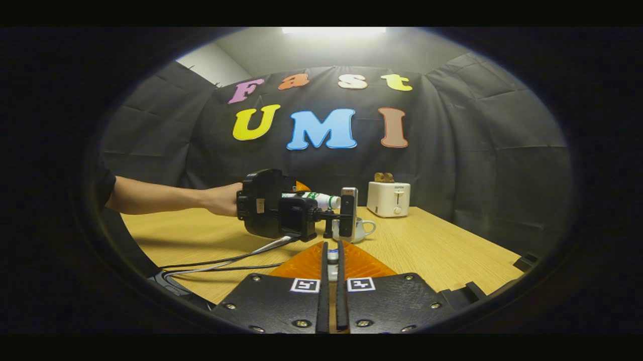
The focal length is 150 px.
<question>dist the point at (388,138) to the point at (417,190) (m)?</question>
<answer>Roughly 0.371 meters.</answer>
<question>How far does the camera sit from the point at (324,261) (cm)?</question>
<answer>Roughly 10.4 centimeters.</answer>
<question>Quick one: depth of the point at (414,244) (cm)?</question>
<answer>Roughly 29.7 centimeters.</answer>
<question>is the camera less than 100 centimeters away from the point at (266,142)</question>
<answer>Yep.</answer>
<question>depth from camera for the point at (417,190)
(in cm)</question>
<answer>Roughly 73.5 centimeters.</answer>
